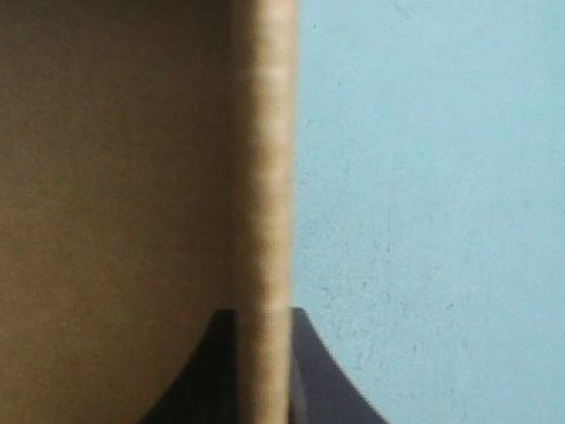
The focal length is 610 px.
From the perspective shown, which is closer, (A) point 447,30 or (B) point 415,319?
(B) point 415,319

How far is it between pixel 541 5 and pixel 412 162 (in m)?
0.206

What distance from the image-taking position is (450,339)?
0.452 meters

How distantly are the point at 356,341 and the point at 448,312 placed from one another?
0.074 m

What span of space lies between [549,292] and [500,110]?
151 mm

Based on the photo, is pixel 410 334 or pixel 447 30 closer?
pixel 410 334

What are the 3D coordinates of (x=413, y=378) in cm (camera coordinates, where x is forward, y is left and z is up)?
(43.8, -9.0, -11.5)

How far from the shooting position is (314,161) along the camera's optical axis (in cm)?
47.6

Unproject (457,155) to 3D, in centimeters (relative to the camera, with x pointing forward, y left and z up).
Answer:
(49.9, -13.9, 4.5)

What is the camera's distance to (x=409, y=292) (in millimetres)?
457

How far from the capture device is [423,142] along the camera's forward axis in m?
0.497

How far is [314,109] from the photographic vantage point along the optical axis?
0.490 metres

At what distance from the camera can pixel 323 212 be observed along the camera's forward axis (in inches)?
18.28

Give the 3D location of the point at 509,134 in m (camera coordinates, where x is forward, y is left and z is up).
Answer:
(0.513, -0.184, 0.064)

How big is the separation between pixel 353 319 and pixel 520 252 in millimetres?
145

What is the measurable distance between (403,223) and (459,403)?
13.1cm

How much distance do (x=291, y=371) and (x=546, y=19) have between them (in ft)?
1.816

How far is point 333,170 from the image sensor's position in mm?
477

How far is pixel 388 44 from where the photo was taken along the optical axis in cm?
52.0

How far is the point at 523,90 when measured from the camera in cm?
52.9
